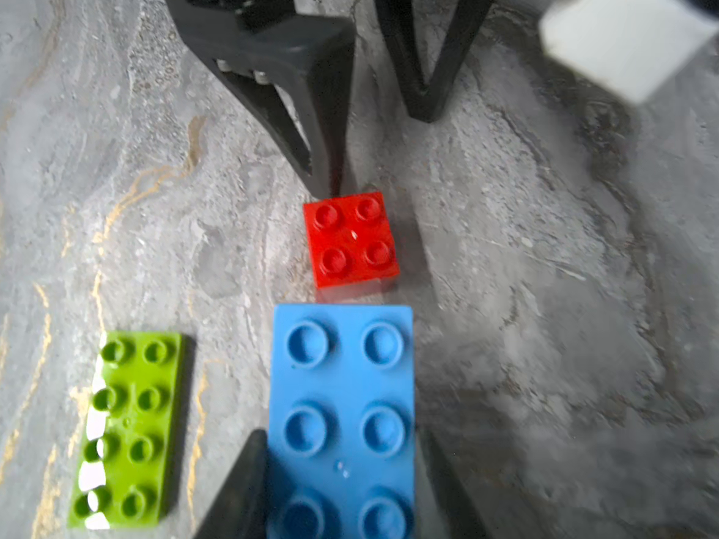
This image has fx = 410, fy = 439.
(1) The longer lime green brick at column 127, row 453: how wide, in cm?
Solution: 3.3cm
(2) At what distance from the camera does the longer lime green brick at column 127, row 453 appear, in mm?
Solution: 150mm
